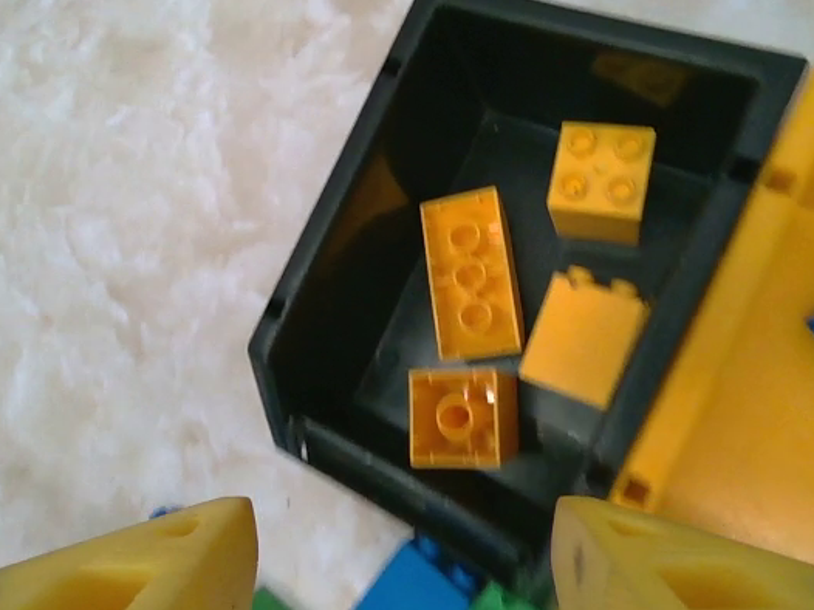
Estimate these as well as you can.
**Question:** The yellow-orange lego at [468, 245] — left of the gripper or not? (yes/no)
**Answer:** no

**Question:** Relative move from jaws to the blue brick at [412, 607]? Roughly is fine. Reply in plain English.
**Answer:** Relative to the gripper's fingertips, the blue brick at [412, 607] is positioned 0 cm to the right, 12 cm down and 8 cm forward.

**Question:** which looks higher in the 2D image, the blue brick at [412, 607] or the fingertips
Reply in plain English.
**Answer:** In the 2D image, the fingertips appear higher than the blue brick at [412, 607].

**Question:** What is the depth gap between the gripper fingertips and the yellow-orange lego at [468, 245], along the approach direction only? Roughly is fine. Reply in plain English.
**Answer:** Along the gripper's pointing direction, the yellow-orange lego at [468, 245] lies ahead of the fingertips by 16 cm.

